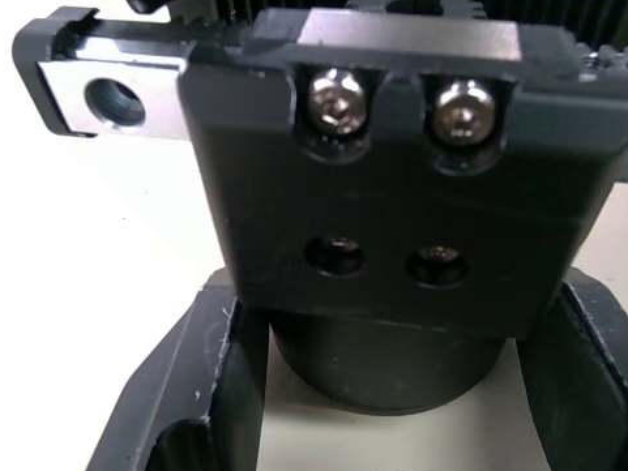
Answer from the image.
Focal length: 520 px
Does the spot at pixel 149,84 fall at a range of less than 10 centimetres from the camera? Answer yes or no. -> Yes
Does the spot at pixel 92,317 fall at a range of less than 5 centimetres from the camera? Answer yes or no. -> No
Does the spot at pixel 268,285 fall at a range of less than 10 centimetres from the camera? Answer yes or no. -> Yes
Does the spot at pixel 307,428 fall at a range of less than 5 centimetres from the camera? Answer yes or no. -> No
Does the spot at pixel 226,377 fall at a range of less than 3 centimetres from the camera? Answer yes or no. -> No
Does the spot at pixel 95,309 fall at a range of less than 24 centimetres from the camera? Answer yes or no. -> Yes
